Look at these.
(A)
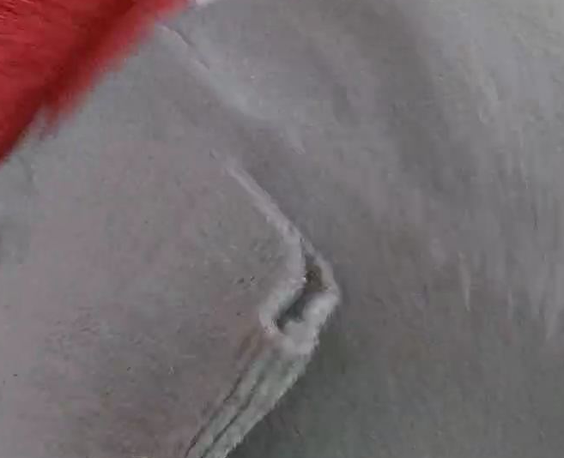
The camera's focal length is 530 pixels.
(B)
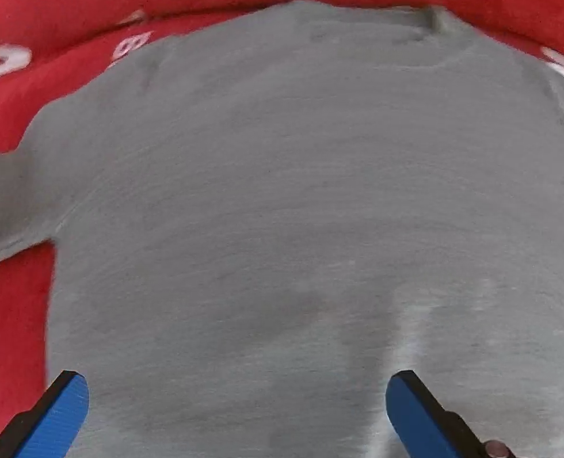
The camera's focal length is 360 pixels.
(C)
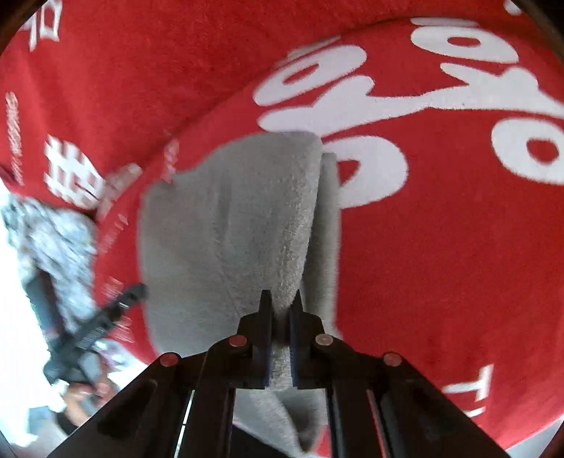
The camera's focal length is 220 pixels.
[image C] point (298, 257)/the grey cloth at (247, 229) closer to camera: point (298, 257)
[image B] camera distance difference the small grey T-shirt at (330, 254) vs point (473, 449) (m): 0.135
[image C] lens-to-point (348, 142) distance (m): 0.174
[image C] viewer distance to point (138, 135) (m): 0.319
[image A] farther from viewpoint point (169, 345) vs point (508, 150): point (169, 345)
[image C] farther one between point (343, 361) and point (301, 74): point (301, 74)
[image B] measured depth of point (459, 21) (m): 0.267
